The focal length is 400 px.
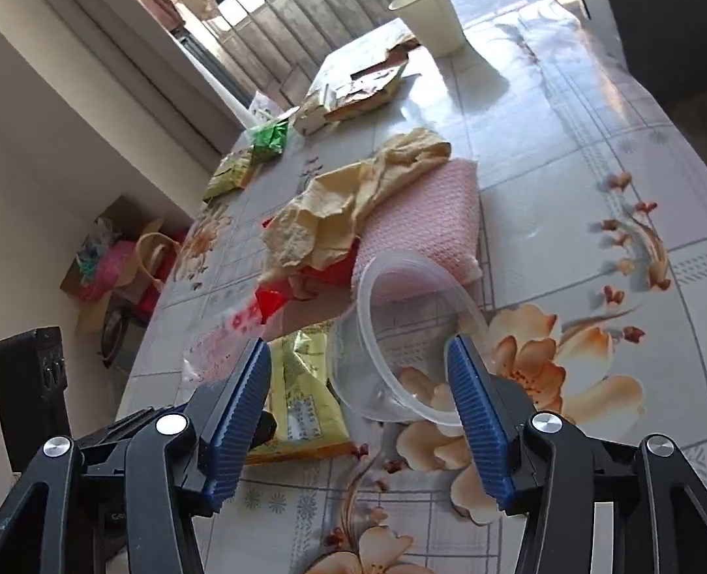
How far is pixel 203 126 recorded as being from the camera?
1.281 metres

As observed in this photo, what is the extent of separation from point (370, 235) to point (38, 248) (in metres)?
1.604

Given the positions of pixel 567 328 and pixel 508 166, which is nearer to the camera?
pixel 567 328

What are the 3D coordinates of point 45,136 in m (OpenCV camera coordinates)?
(-1.089, -0.492, 1.024)

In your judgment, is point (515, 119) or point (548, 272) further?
point (515, 119)

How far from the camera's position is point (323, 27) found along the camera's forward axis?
6.356ft

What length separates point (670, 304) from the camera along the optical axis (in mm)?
154

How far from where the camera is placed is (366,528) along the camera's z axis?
19.5cm

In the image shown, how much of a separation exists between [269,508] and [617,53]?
1075 mm

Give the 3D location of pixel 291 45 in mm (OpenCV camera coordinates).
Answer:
(-383, -1431, 2060)

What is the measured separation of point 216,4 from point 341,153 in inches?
65.74

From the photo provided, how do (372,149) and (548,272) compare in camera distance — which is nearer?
(548,272)

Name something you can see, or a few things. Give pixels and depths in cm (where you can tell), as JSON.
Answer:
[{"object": "grey cabinet", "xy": [690, 2]}, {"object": "plastic bowl", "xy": [403, 335], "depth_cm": 25.5}]

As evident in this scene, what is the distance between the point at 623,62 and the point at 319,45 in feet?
6.073

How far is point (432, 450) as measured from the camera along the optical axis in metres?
0.201

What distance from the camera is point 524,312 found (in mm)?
209

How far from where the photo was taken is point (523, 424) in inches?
3.15

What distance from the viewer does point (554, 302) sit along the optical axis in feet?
0.657
